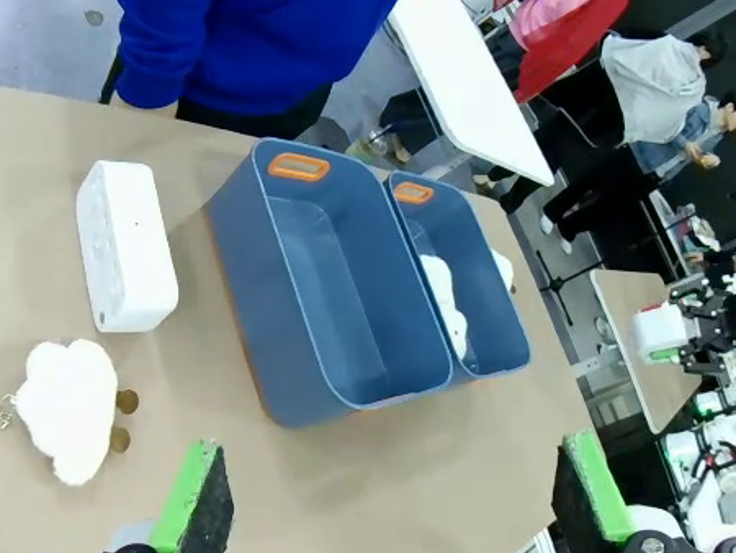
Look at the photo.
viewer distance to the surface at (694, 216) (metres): 3.77
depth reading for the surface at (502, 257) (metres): 1.10
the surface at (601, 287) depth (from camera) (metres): 1.86
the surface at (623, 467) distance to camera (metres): 1.89
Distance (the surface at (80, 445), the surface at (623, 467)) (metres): 1.96
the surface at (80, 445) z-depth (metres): 0.37
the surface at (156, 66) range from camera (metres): 0.55
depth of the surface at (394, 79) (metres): 3.08
